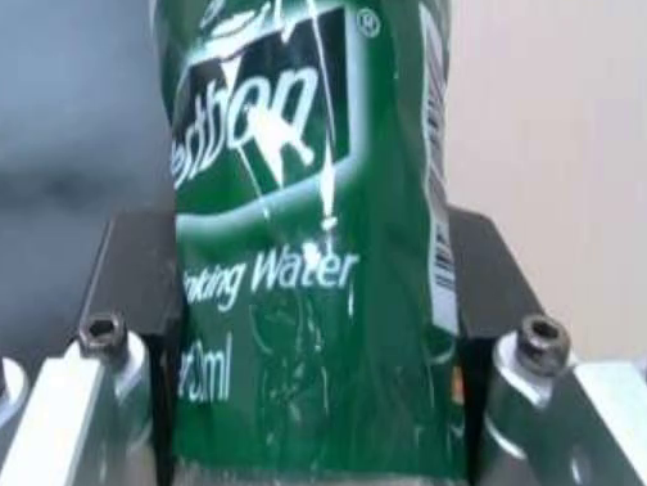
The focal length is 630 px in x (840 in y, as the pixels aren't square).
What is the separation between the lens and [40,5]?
3.097ft

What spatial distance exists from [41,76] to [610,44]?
75.3cm

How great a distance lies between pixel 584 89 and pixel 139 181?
0.553m

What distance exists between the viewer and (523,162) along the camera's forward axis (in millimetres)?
777

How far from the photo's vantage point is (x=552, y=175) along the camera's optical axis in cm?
76.1

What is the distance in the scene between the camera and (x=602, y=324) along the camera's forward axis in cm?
75.8

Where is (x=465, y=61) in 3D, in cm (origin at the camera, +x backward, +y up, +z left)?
(-79.3, 16.7, -17.0)

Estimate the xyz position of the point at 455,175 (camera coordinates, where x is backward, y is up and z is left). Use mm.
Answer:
(-822, 65, -162)

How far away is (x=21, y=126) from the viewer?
879 millimetres

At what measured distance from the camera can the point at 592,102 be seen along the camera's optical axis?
725 mm

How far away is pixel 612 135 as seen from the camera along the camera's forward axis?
720mm

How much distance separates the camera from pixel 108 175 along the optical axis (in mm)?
853

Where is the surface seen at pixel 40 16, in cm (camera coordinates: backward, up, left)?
(-93.6, 26.9, 44.8)

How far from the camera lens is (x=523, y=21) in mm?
749
